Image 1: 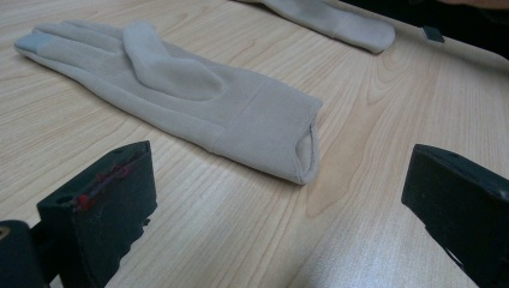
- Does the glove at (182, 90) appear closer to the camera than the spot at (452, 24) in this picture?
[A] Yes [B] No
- [A] Yes
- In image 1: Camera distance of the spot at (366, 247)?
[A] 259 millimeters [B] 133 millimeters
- [B] 133 millimeters
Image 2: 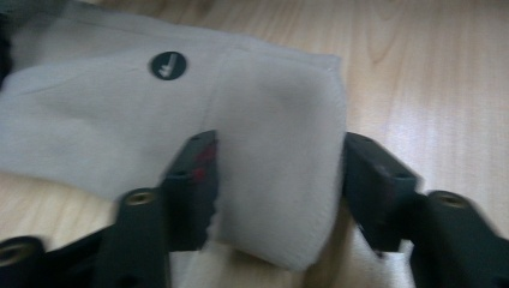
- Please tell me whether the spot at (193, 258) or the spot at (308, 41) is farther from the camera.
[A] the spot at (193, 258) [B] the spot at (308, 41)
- [B] the spot at (308, 41)
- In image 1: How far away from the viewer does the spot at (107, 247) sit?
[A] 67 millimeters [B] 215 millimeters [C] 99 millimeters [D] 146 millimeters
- [A] 67 millimeters
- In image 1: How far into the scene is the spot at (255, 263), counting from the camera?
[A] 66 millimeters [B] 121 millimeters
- [B] 121 millimeters
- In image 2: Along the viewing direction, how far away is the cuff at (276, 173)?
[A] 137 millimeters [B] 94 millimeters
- [B] 94 millimeters
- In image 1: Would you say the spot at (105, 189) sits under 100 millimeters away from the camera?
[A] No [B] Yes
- [B] Yes
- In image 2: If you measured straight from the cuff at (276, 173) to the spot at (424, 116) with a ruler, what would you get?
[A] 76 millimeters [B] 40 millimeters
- [A] 76 millimeters
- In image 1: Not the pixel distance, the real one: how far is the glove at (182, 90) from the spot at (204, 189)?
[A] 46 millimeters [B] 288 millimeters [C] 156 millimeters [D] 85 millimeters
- [D] 85 millimeters
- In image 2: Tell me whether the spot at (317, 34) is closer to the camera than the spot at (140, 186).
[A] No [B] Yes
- [A] No
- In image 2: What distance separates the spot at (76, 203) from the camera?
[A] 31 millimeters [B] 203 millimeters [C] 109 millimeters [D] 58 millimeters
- [C] 109 millimeters
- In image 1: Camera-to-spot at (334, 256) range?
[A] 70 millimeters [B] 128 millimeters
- [B] 128 millimeters
